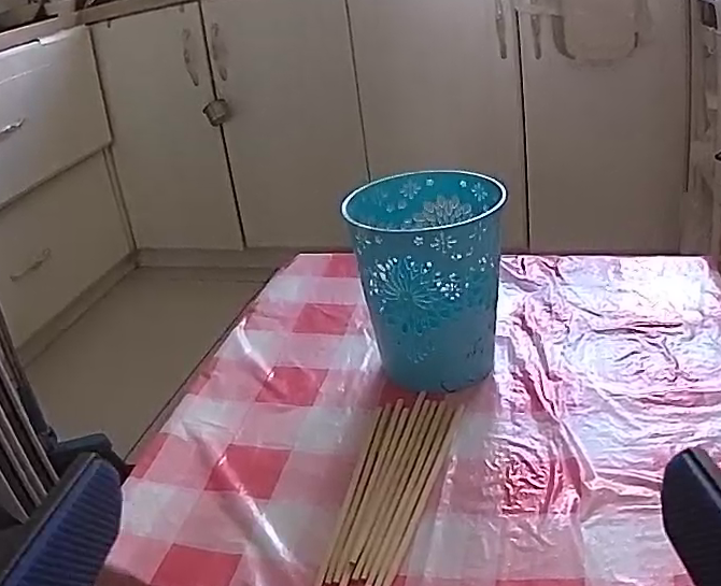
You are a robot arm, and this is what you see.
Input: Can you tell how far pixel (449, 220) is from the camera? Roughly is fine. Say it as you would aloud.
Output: fifty-nine centimetres
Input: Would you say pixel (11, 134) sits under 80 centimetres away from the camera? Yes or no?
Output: no
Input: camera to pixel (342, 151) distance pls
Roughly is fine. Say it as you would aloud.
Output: one hundred fifty-two centimetres
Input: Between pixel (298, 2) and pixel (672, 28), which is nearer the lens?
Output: pixel (672, 28)
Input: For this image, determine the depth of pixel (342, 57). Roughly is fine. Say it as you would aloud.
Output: one hundred forty-one centimetres
